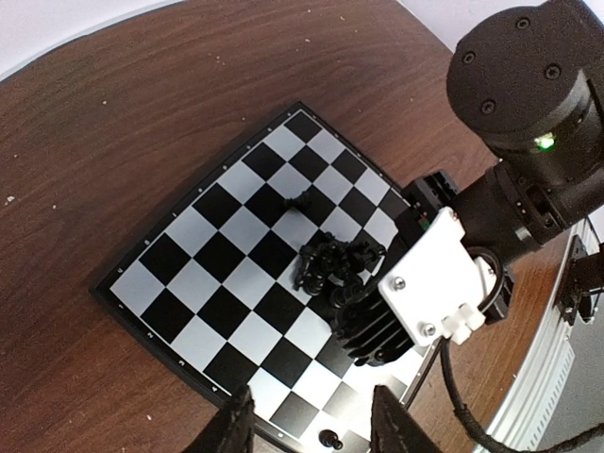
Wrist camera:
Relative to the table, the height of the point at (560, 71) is 24.7 cm.
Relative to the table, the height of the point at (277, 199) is 1.7 cm.
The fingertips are 16.9 cm off the table.
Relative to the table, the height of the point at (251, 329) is 1.6 cm.
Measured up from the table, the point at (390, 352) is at 14.3 cm.
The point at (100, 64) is 0.0 cm above the table.
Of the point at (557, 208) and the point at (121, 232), the point at (557, 208) is higher.
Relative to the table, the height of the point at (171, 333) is 1.6 cm.
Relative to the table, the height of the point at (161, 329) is 1.6 cm.
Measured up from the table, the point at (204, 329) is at 1.6 cm.
